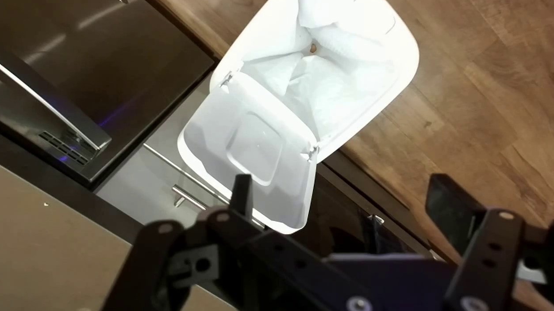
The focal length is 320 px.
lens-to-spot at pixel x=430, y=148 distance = 1.31 m
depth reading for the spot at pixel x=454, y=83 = 1.17 m
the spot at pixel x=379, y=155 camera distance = 1.34 m
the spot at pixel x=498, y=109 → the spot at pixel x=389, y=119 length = 0.39 m
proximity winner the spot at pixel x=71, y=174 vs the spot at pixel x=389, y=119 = The spot at pixel x=71, y=174
